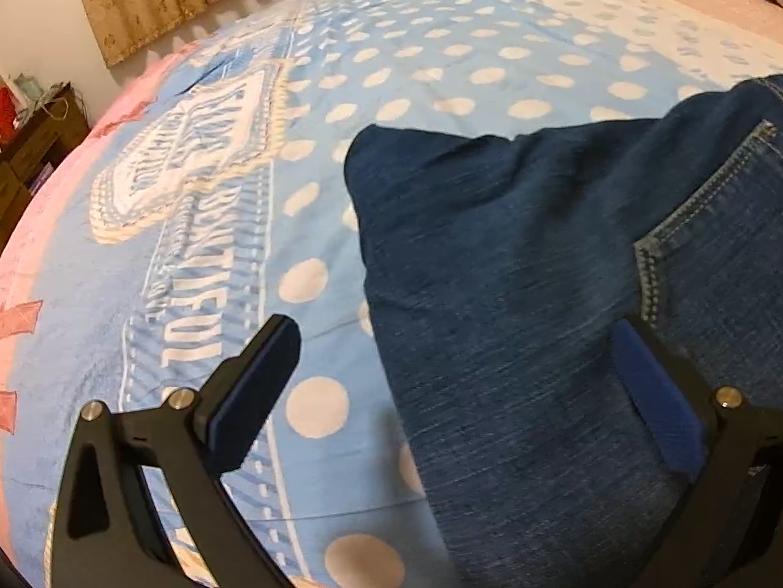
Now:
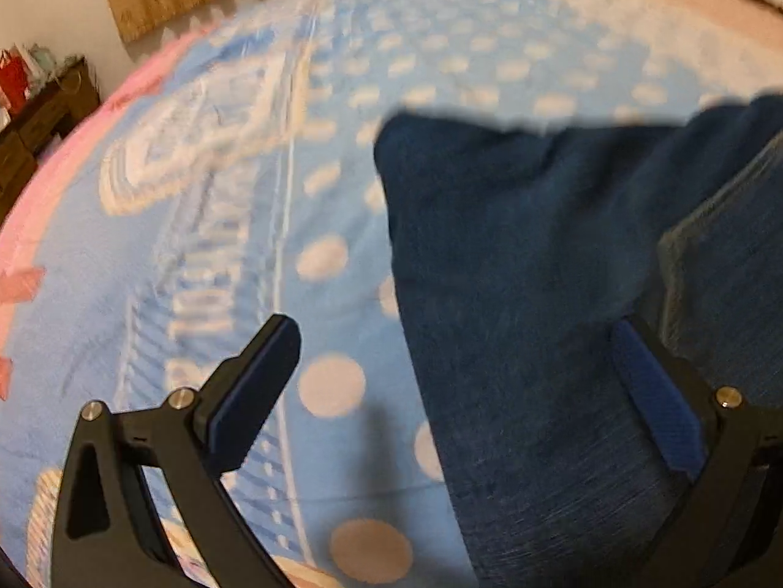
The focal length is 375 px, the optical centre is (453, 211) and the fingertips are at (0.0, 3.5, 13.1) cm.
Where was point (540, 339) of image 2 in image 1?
[512, 358]
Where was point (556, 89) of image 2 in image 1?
[531, 92]
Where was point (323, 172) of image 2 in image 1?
[301, 192]
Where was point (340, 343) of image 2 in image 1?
[322, 364]
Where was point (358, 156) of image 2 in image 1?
[335, 174]
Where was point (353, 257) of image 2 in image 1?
[333, 278]
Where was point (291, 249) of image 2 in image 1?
[274, 272]
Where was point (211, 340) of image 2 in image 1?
[202, 365]
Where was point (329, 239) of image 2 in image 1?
[310, 261]
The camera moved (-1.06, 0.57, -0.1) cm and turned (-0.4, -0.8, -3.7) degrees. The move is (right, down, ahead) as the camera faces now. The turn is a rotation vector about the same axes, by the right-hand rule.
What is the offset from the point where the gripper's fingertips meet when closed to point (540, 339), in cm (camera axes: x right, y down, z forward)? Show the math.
Match in image 1: (512, 358)
Lens distortion: too large to triangulate
Estimated depth ≈ 11.3 cm
Right of the camera ≈ 2.8 cm
Down from the camera ≈ 4.1 cm
From the fingertips = (right, down, depth) - fingertips = (2.8, 4.1, 11.3) - (0.0, 3.5, 13.1) = (2.8, 0.6, -1.8) cm
Between the fingers? maybe
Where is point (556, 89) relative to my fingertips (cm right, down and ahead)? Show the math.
Match in image 1: (531, 92)
Lens distortion: too large to triangulate
Estimated depth ≈ 28.0 cm
Right of the camera ≈ 8.2 cm
Down from the camera ≈ -9.7 cm
From the fingertips = (right, down, depth) - fingertips = (8.2, -9.7, 28.0) - (0.0, 3.5, 13.1) = (8.2, -13.2, 14.9) cm
Between the fingers? no
